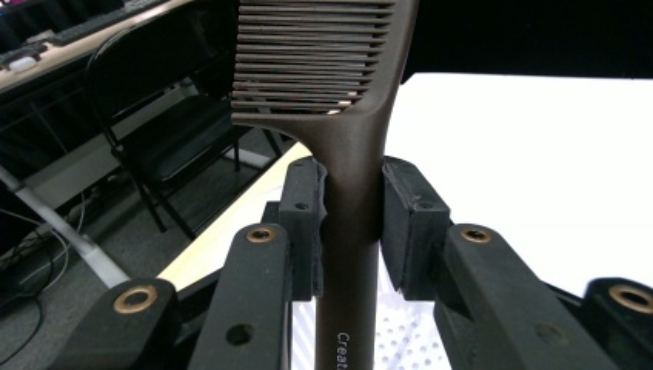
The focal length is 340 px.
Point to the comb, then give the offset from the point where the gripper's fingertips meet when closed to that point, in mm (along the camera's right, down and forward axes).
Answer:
[339,116], offset (-6, -22, -16)

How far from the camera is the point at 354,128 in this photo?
0.314 feet

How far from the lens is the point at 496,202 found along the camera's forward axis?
0.935 ft

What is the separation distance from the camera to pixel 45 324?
46.59 inches

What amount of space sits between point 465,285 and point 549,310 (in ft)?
0.046

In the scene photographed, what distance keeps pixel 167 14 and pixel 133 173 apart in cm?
45.0

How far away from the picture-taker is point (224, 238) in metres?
0.364

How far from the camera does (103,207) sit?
1.652 m

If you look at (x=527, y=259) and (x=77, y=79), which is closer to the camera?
(x=527, y=259)

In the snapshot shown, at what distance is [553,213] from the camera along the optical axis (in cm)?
26.3

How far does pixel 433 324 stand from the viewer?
0.218 m

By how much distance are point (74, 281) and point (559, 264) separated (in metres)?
1.619

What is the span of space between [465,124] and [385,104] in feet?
1.043

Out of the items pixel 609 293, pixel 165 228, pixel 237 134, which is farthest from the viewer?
pixel 165 228

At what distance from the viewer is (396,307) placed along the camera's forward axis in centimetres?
23.3

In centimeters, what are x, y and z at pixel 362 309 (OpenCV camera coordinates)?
(1.1, 3.9, 10.4)

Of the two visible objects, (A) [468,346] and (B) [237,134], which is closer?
(A) [468,346]

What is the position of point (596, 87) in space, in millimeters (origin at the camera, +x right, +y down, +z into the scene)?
(302, -110, 371)
